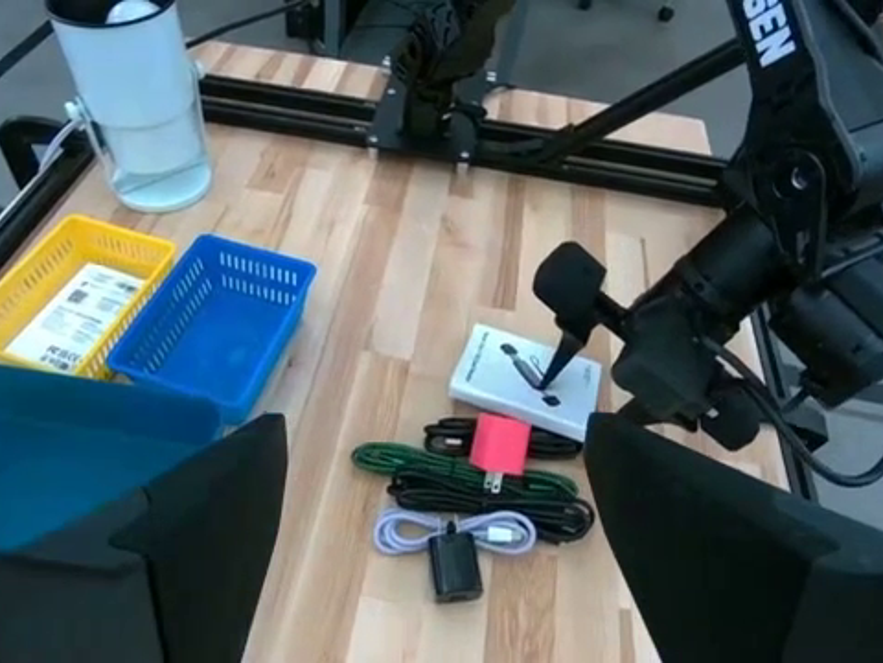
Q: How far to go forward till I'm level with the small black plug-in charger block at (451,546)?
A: 0.232 metres.
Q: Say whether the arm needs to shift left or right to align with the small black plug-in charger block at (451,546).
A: Right.
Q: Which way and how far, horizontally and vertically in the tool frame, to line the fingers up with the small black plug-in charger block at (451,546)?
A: 0.031 metres right, 0.213 metres down.
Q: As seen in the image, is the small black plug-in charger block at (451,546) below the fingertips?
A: Yes.
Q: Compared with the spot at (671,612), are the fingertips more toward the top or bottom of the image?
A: Top.
